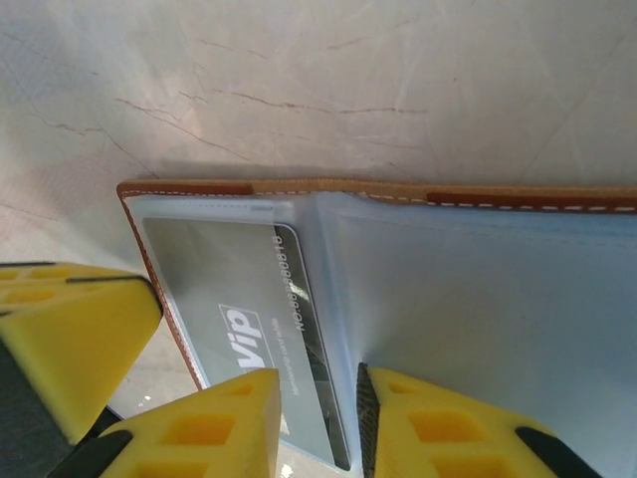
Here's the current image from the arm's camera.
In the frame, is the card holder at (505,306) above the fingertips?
Yes.
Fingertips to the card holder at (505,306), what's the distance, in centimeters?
About 4.7 cm straight-line.
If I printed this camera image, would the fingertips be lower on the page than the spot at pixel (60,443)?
No.
